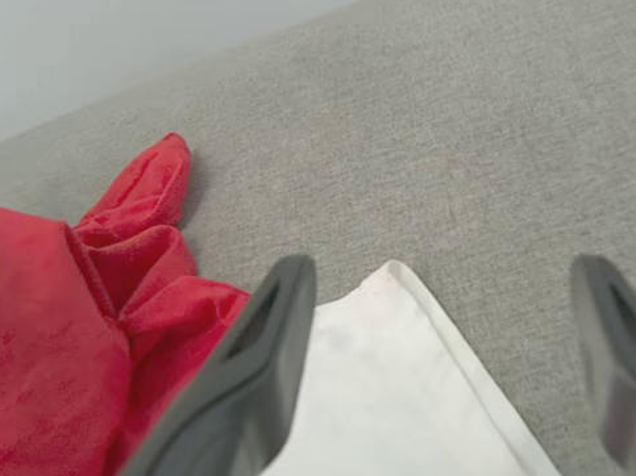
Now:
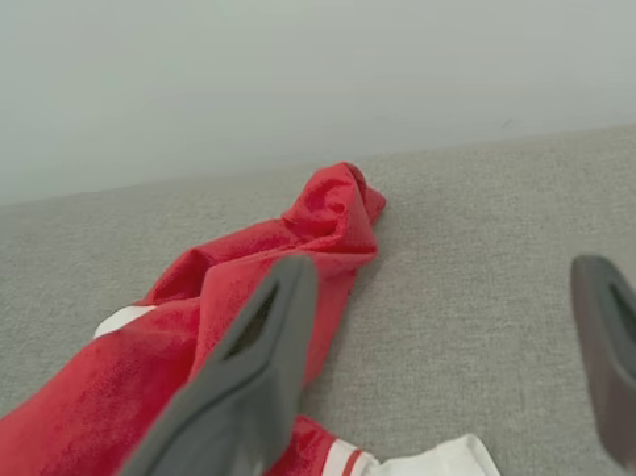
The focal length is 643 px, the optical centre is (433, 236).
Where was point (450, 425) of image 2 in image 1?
[379, 259]
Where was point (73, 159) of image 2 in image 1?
[10, 115]
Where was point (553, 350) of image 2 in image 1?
[483, 161]
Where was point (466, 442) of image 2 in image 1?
[389, 268]
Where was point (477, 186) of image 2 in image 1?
[394, 21]
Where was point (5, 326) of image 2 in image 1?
out of view
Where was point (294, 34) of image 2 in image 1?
out of view
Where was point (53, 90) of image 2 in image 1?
out of view
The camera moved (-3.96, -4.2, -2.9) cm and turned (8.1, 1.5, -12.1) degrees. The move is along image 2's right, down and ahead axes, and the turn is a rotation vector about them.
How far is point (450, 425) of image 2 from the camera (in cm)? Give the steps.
Same point in image 1: (379, 259)
Lens distortion: small
Corrected for the turn = (379, 259) rotated by (-8.1, -1.5, 12.1) degrees = (348, 337)
Disparity in x = 348 - 450 = -102 px
Pixels from centre = 348 - 433 = -85 px
Depth = (focal length × move right - pixels from centre × move ahead) / disparity = (643 × (-3.96) - (-85) × (-2.9)) / (-102) = (-2546.28 - 246.5) / (-102) = -2792.78 / (-102) = 27.4 cm
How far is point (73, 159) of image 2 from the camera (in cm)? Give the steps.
Same point in image 1: (10, 115)
Lens distortion: too large to triangulate
Depth ≈ 71.4 cm
